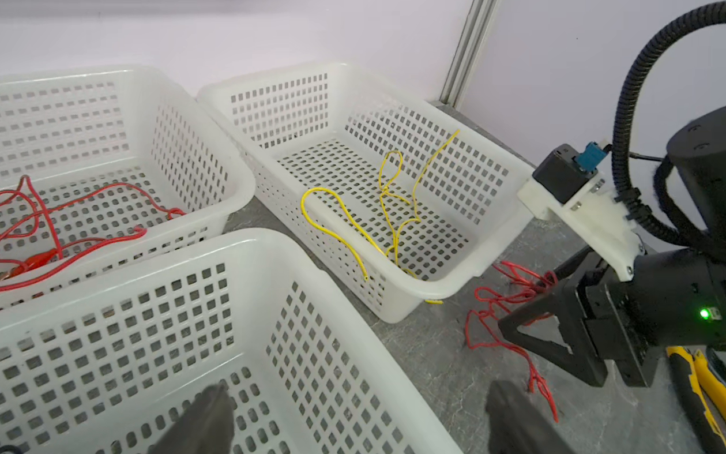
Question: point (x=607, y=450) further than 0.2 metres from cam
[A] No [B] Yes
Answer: B

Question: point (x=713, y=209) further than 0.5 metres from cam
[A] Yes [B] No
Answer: B

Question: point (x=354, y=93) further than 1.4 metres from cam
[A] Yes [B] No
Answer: B

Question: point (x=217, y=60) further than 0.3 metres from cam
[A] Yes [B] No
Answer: A

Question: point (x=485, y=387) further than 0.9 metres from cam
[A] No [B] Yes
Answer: A

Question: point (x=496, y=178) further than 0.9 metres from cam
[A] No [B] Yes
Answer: A

